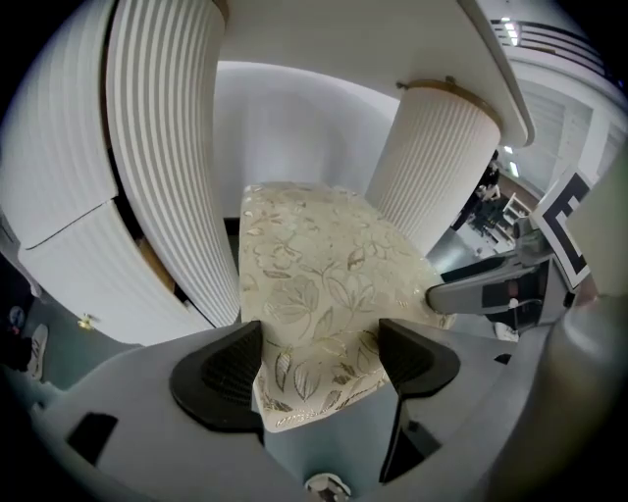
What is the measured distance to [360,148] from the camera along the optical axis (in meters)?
0.591

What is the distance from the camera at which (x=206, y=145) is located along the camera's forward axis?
0.551 feet

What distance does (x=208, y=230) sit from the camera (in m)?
0.223

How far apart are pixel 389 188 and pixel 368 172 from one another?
1.424 ft

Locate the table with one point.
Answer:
(343, 38)

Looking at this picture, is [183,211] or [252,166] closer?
[183,211]

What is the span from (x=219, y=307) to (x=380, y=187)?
0.504m

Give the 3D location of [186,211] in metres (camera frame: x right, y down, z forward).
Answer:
(-0.176, -0.052, 0.161)

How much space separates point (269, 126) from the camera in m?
0.438

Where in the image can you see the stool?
(315, 264)

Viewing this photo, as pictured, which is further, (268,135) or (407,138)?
(268,135)

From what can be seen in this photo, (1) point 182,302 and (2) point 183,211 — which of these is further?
(1) point 182,302

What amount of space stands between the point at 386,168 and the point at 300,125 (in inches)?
15.03

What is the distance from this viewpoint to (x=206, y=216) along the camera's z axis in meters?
0.209

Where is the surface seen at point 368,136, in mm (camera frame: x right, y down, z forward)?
(236, -509, 556)

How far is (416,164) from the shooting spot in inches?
10.53

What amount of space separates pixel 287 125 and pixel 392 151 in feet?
1.304

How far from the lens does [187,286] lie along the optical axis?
194mm

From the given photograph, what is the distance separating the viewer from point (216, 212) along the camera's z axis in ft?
0.812
